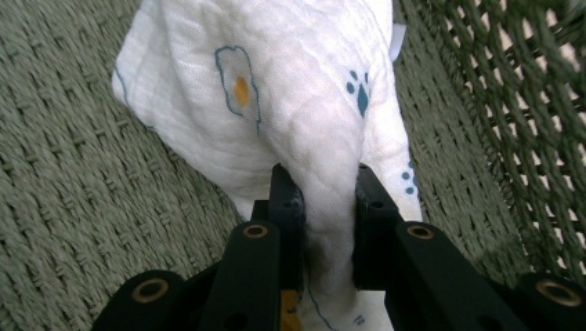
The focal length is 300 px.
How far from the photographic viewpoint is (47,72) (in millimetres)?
141

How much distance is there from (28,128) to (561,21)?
223 mm

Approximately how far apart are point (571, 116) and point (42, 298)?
24.0 cm

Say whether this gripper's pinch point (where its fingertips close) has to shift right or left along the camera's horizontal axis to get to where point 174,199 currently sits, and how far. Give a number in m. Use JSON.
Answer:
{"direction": "left", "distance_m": 0.068}

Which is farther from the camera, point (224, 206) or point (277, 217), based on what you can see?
point (224, 206)

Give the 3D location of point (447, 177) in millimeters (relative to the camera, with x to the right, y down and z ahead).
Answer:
(84, 6, 164)

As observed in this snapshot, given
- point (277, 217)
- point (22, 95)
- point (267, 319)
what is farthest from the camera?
point (22, 95)

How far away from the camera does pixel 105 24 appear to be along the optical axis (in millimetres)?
145

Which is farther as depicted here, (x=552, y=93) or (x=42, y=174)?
(x=42, y=174)

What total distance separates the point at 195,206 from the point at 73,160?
2.38 inches

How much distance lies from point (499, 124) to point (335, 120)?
4.74 inches

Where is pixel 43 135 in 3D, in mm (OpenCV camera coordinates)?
(-117, -14, 140)

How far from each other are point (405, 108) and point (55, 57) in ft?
0.576

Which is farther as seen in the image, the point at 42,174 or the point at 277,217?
the point at 42,174

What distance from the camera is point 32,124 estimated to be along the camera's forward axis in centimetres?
14.0

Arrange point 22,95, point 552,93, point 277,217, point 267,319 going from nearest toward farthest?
point 267,319
point 277,217
point 552,93
point 22,95

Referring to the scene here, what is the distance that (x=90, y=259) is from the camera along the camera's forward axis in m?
0.141

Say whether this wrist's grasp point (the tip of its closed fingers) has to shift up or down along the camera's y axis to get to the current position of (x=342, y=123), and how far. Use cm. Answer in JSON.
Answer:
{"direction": "up", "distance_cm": 1.8}

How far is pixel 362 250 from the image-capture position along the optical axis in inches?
3.03

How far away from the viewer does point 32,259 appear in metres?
0.139

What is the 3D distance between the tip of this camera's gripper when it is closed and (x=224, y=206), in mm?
58

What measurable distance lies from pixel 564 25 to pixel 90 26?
0.197 m

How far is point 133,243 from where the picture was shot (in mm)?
144

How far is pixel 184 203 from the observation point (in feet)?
0.485

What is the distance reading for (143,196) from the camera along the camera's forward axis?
0.477 feet

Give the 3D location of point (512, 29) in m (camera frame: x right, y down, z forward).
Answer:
(0.090, -0.056, 0.123)

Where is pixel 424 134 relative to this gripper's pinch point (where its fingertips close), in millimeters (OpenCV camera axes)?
(62, -24, 49)
